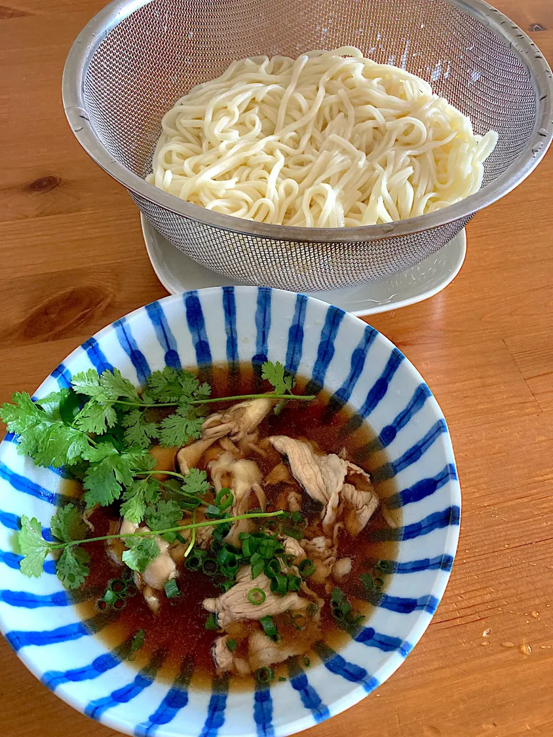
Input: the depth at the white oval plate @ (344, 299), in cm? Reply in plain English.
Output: The depth of the white oval plate @ (344, 299) is 38.7cm.
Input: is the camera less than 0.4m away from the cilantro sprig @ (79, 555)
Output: Yes.
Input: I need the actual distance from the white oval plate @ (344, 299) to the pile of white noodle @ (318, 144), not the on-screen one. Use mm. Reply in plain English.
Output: The Euclidean distance from the white oval plate @ (344, 299) to the pile of white noodle @ (318, 144) measures 83mm.
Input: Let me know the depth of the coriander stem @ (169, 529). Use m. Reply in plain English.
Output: Relative to the camera, the coriander stem @ (169, 529) sits at a depth of 0.309m.
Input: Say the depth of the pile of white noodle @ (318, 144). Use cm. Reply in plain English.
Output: Looking through the camera, the pile of white noodle @ (318, 144) is about 40.6cm away.
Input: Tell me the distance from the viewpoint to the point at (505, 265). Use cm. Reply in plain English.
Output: The depth of the point at (505, 265) is 41.1cm.
